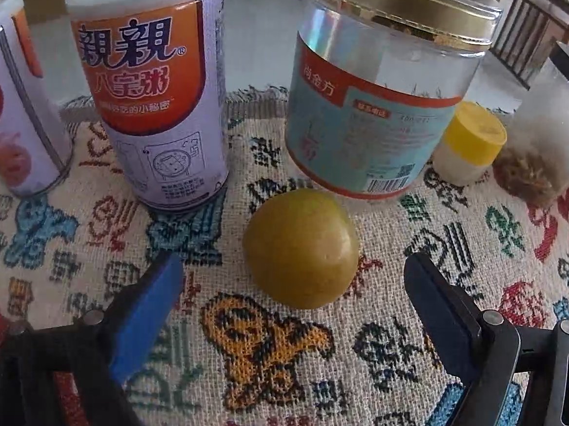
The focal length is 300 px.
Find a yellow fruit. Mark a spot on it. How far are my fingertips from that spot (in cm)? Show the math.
Where the fingertips would meet: at (292, 250), depth ≈ 13.1 cm
Yellow fruit: at (300, 242), depth ≈ 11.2 cm
Ahead = object depth - fingertip depth = 11.2 - 13.1 = -1.9 cm
Right of the fingertips ≈ 0.3 cm
Down from the fingertips ≈ -0.8 cm
Straight-line distance = sqrt(ahead^2 + right^2 + down^2) = sqrt((-1.9)^2 + 0.3^2 + (-0.8)^2) = 2.1 cm
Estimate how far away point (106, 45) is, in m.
0.081
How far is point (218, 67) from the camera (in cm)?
11.7
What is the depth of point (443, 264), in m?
0.156
